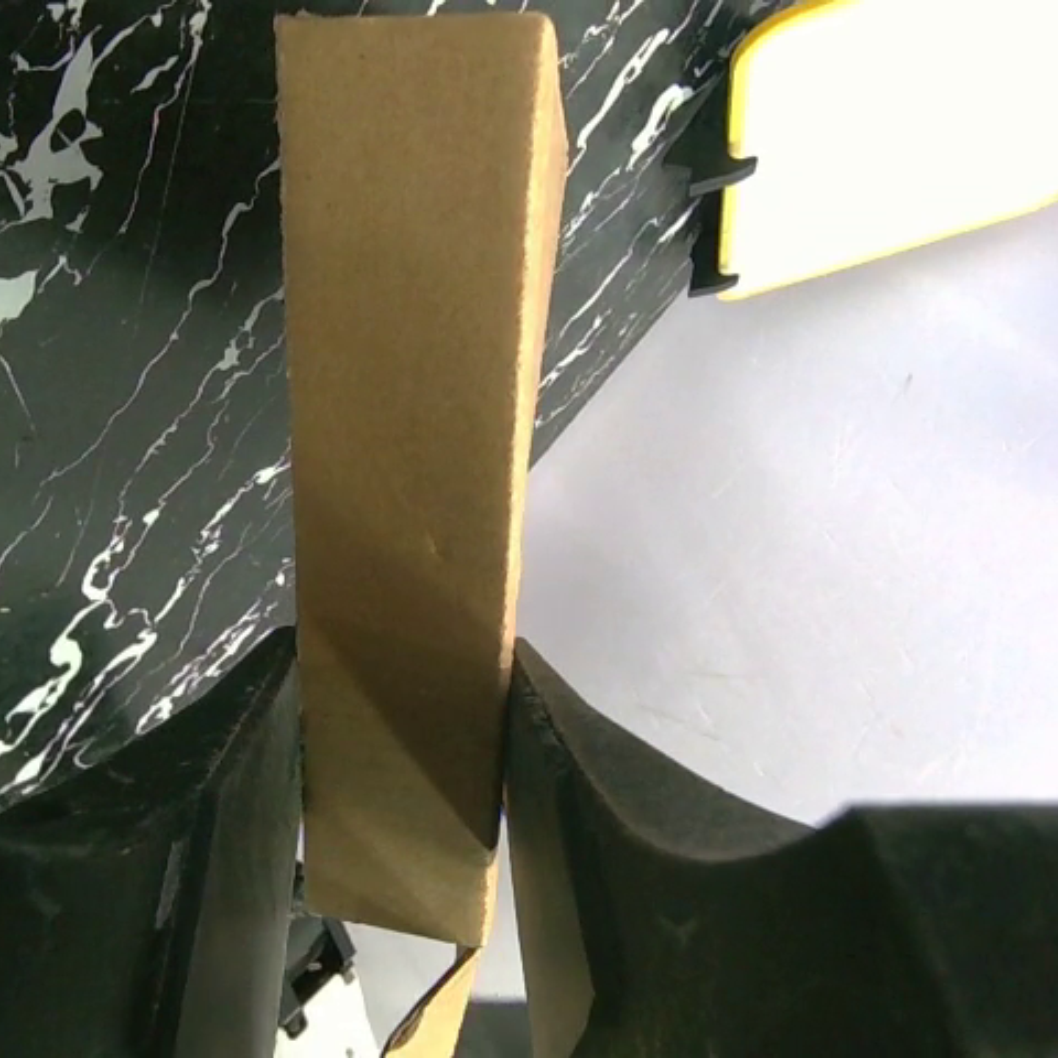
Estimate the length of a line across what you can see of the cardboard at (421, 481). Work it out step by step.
Actual size ≈ 3.0 cm
Edges: (297, 486), (526, 478)
Size in the image = √((526 − 297)² + (486 − 478)²) = 229 px
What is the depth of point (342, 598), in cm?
12.1
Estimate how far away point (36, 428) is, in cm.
23.4
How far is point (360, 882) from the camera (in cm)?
14.2
